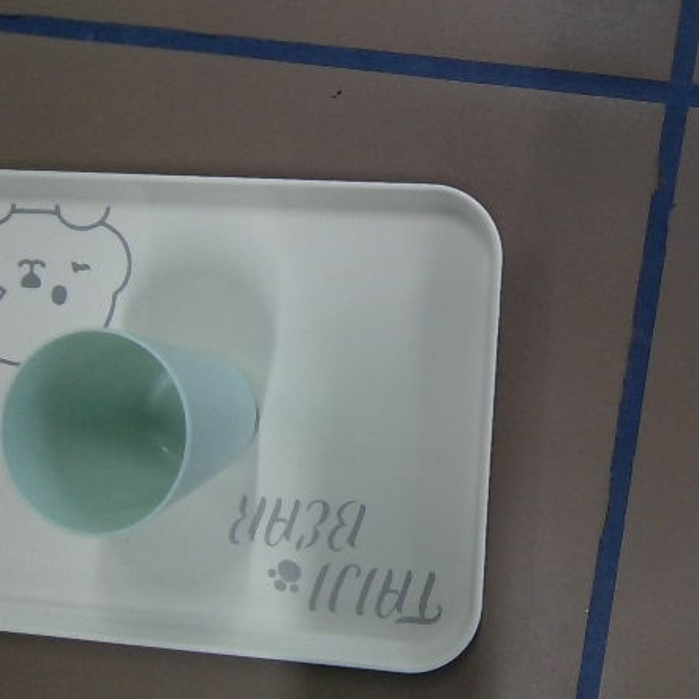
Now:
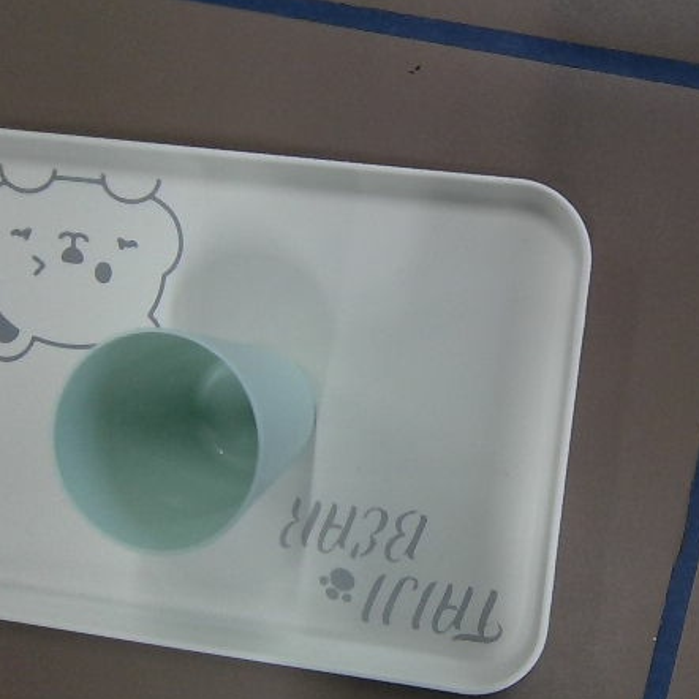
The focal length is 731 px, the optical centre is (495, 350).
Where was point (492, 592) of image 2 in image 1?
[430, 574]
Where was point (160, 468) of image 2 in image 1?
[108, 467]
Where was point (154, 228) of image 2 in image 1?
[104, 251]
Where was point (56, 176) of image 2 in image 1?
[14, 209]
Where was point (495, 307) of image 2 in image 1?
[419, 305]
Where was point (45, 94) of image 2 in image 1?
[3, 135]
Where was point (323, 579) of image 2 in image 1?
[271, 572]
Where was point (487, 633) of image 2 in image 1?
[428, 614]
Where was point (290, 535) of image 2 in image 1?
[238, 531]
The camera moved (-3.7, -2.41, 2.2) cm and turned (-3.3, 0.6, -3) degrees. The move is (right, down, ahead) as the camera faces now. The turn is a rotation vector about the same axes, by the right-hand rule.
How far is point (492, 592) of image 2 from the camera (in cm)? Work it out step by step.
In image 1: (430, 574)
Lens distortion: small
Corrected for the turn = (430, 574) rotated by (3.3, -0.6, 3) degrees = (413, 525)
Disparity in x = 413 − 492 = -79 px
Pixels from centre = 413 − 495 = -82 px
Depth = (focal length × move right − pixels from centre × move ahead) ÷ disparity = (731 × (-3.7) − (-82) × 2.2) ÷ (-79) = (-2704.7 − (-180.4)) ÷ (-79) = -2524.3 ÷ (-79) = 32.0 cm
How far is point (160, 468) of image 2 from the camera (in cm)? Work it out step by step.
In image 1: (108, 467)
Lens distortion: small
Corrected for the turn = (108, 467) rotated by (3.3, -0.6, 3) degrees = (96, 404)
Disparity in x = 96 − 160 = -64 px
Pixels from centre = 96 − 495 = -399 px
Depth = (focal length × move right − pixels from centre × move ahead) ÷ disparity = (731 × (-3.7) − (-399) × 2.2) ÷ (-64) = (-2704.7 − (-877.8)) ÷ (-64) = -1826.9 ÷ (-64) = 28.5 cm
